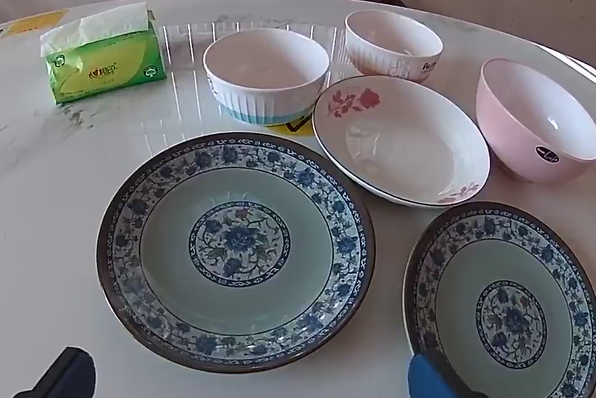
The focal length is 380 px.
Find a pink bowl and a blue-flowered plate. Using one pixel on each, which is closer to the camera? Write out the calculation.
Pink bowl: at (534, 116), depth ≈ 31.9 cm
Blue-flowered plate: at (238, 245), depth ≈ 28.0 cm
Depths: 28.0 < 31.9
Answer: blue-flowered plate
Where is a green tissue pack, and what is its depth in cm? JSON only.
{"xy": [103, 51], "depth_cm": 35.6}
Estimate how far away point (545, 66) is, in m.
0.48
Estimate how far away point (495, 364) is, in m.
0.22
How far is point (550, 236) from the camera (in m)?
0.26
